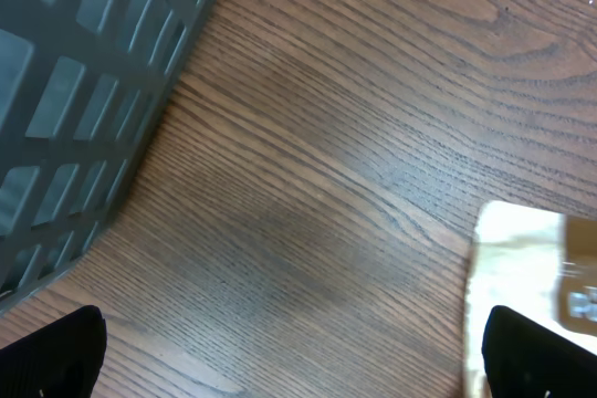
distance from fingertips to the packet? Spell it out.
Two hundred six millimetres.
